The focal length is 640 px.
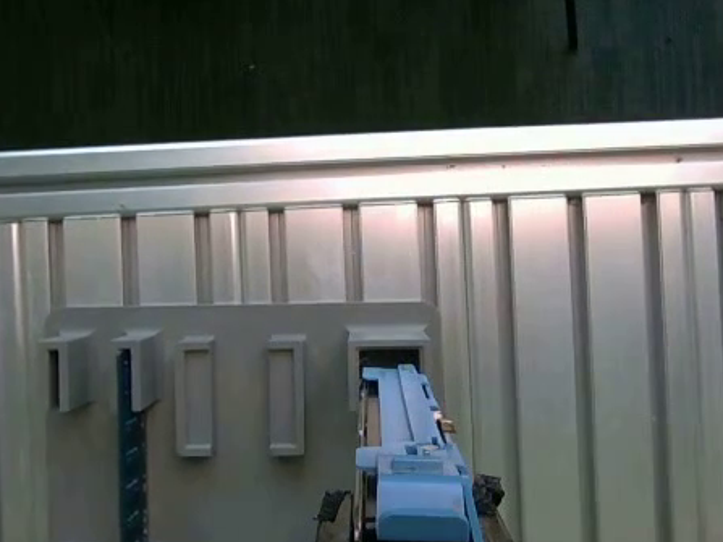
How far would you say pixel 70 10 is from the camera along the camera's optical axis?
1153 millimetres

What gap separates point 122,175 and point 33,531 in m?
0.196

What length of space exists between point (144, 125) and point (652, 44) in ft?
3.087

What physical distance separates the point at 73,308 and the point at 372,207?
0.166 m

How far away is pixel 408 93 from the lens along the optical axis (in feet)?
3.768

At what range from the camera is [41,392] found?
1.028 feet

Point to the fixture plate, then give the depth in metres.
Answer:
(232, 503), 0.335 metres

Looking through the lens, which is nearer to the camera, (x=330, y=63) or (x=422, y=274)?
(x=422, y=274)

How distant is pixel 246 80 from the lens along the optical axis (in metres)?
1.151

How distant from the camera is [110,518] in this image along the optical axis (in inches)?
13.28

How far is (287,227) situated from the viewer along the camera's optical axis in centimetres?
34.0

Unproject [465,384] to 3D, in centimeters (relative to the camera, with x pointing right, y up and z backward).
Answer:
(5.5, -6.0, -33.9)

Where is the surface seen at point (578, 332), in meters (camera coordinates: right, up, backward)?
(0.115, -0.033, -0.340)

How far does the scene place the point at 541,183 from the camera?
1.110 ft

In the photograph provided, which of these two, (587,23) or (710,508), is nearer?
(710,508)

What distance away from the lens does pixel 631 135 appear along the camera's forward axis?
0.336m

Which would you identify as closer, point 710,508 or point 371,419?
point 371,419

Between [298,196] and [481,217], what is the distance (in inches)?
3.84
